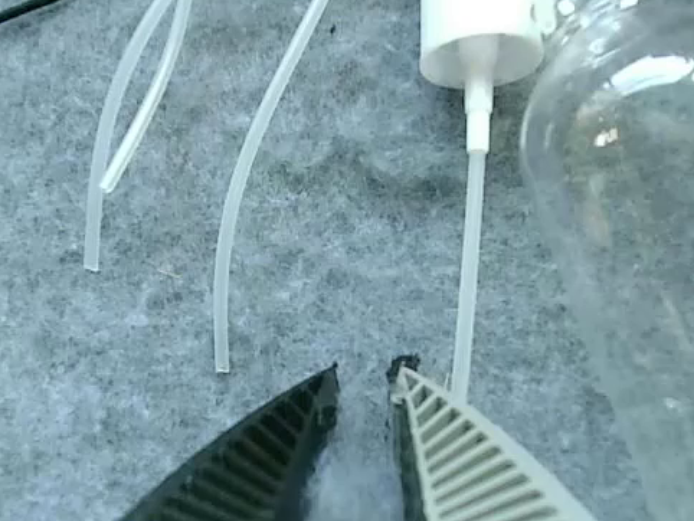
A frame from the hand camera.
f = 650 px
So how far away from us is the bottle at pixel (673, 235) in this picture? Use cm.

12

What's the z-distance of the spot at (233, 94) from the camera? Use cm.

15

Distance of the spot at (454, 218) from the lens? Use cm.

13

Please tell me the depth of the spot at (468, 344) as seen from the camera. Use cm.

13

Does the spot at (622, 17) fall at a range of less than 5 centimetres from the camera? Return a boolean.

False

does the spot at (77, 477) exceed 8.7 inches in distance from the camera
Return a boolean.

False

